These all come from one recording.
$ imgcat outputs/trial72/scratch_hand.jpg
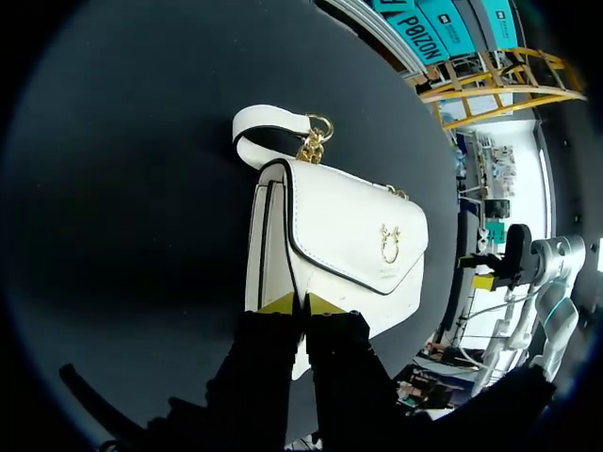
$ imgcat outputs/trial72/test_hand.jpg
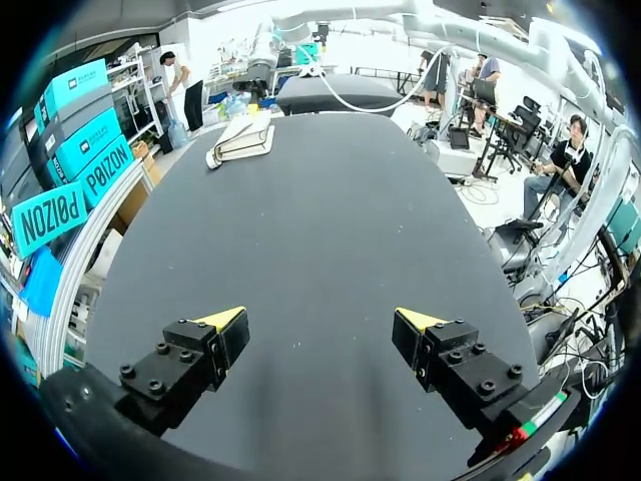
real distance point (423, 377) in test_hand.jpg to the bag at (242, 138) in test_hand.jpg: 55.0 centimetres
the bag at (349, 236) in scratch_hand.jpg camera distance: 12.7 centimetres
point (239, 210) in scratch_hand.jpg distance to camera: 14.2 centimetres
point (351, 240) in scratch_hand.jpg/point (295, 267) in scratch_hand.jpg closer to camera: point (295, 267) in scratch_hand.jpg
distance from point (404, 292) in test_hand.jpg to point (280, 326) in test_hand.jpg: 15.0 centimetres
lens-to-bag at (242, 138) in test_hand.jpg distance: 45.9 centimetres
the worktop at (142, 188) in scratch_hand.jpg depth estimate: 10.0 centimetres
